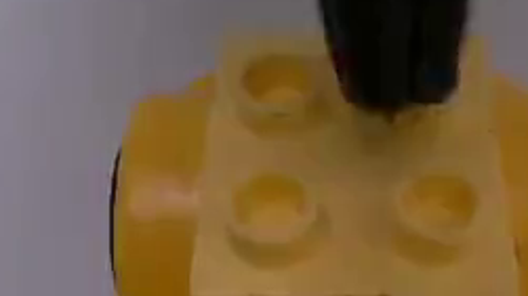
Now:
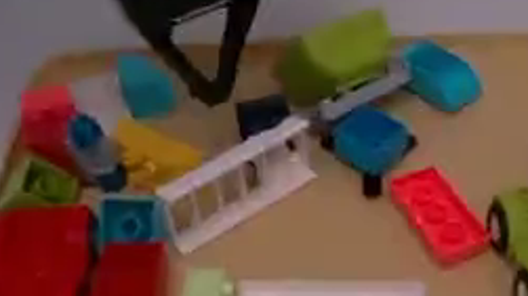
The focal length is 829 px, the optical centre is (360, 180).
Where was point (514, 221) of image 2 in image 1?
out of view
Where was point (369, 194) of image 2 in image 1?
out of view
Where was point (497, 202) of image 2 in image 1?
out of view
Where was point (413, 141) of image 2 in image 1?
out of view
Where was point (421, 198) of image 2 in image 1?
out of view
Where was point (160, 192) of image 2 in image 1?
out of view
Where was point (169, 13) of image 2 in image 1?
out of view
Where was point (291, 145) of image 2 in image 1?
out of view
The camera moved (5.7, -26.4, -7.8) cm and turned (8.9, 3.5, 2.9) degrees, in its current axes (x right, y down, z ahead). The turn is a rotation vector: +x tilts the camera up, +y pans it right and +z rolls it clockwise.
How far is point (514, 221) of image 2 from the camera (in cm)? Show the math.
In image 1: out of view, so can't triangulate
Estimated depth ≈ 44.6 cm
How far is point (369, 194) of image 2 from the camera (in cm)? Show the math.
In image 1: out of view, so can't triangulate
Estimated depth ≈ 48.9 cm
